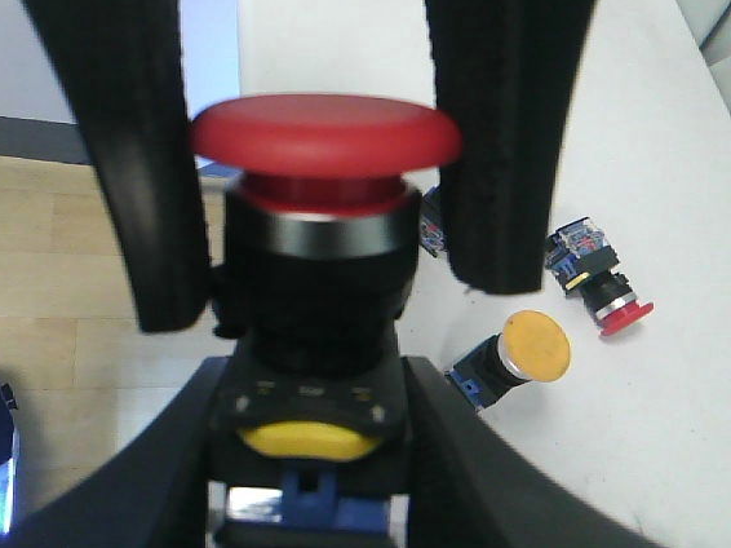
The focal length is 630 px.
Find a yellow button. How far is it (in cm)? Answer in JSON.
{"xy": [534, 341], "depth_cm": 34.3}
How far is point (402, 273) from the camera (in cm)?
8.9
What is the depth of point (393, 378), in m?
0.093
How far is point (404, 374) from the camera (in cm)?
10.5
